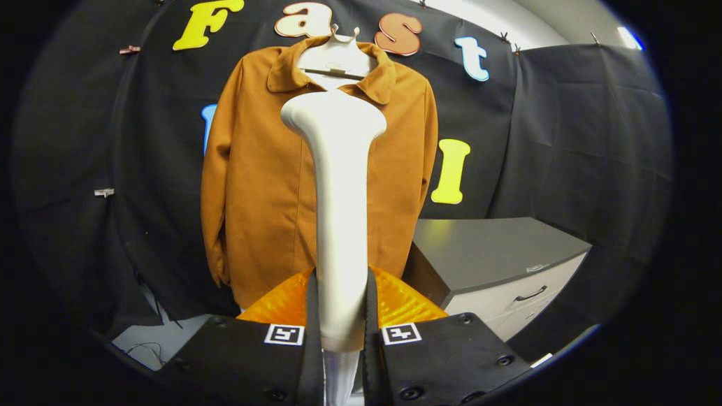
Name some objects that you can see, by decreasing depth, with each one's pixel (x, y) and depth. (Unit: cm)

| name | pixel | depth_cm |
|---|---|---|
| yellow letter | [454, 151] | 88.9 |
| blue letter | [472, 52] | 81.7 |
| orange letter | [396, 35] | 76.8 |
| yellow letter | [316, 21] | 70.7 |
| white clothes hanger | [340, 56] | 39.2 |
| brown jacket | [258, 189] | 36.8 |
| gray drawer cabinet | [504, 272] | 27.7 |

